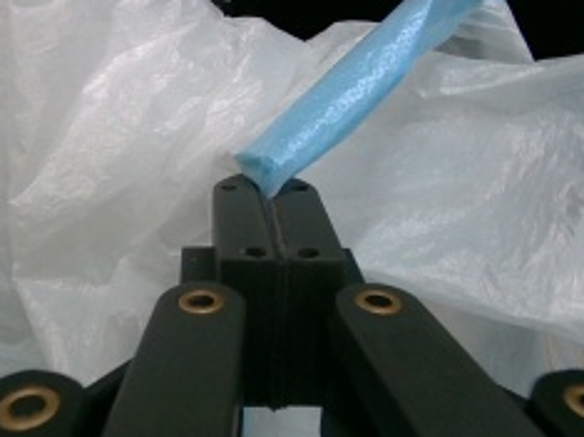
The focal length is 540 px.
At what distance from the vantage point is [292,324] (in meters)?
0.088

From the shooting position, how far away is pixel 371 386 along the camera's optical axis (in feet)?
0.218

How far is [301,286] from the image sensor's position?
0.088m

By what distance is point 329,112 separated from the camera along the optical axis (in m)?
0.127

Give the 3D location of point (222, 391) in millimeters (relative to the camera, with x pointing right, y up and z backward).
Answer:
(-8, -19, -59)

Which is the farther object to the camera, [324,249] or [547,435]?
[324,249]

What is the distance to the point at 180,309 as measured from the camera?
0.074 metres

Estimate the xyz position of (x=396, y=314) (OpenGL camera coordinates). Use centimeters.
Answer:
(1.4, -1.4, -7.8)

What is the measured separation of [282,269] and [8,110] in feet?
0.309

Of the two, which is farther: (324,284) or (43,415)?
(324,284)

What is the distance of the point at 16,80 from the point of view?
0.136m

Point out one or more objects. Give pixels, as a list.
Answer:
- blue hem [374, 75]

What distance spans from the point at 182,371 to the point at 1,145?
0.334 feet

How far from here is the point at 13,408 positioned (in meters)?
0.056

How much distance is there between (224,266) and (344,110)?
0.059 m

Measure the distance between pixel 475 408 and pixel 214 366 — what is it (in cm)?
2.9

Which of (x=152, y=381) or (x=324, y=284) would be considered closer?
(x=152, y=381)

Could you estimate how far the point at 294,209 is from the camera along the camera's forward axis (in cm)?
10.7
